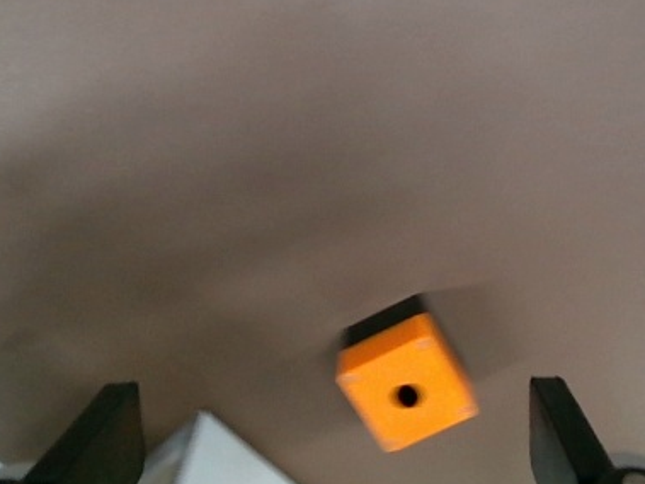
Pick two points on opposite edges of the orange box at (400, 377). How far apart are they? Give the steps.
Physical span ≈ 9.8 cm
Opposite edges: (371, 318), (429, 435)
Apparent span = √((429 - 371)² + (435 - 318)²) = 131 px
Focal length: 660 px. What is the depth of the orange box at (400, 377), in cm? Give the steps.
Distance = focal length · physical span / apparent span = 660 · 9.8 / 131 = 49.4 cm
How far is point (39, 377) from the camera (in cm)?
55.0
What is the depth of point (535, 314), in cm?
53.7
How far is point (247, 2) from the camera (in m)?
0.461
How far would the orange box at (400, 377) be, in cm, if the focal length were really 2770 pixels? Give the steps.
Distance = focal length · physical span / apparent span = 2770 · 9.8 / 131 = 207.2 cm
